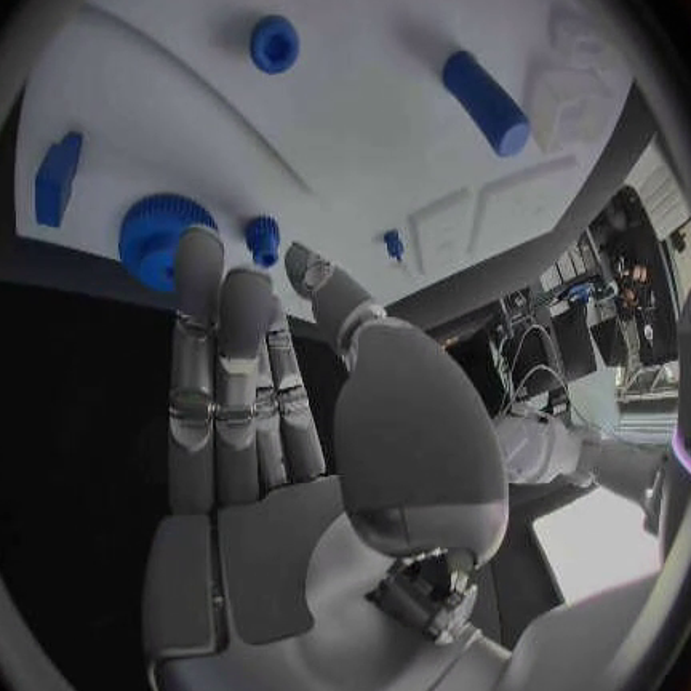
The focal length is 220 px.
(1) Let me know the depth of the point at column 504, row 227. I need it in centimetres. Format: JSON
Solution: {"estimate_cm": 19.6}
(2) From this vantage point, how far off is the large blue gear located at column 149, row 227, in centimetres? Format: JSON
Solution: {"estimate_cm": 7.3}
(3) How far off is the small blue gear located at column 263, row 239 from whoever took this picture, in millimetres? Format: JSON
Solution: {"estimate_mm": 113}
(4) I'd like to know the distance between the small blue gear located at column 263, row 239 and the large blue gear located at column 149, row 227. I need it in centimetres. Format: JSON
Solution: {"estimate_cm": 6.3}
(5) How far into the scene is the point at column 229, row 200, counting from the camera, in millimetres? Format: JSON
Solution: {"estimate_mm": 97}
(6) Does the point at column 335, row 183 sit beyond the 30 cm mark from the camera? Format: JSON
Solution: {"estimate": false}
